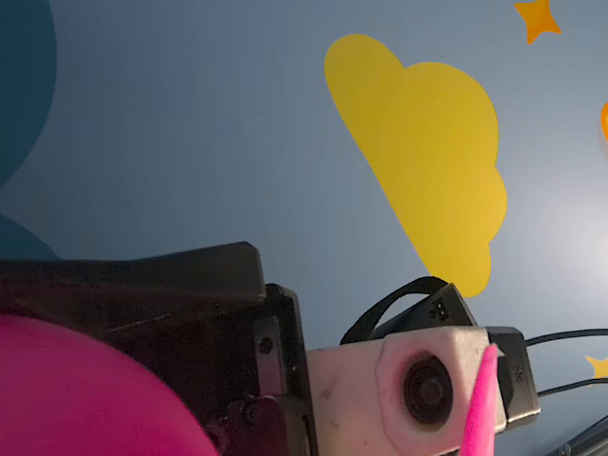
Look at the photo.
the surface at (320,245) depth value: 69 centimeters
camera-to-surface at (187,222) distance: 70 centimeters
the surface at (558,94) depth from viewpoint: 59 centimeters
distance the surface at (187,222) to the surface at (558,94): 50 centimeters
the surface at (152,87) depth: 66 centimeters
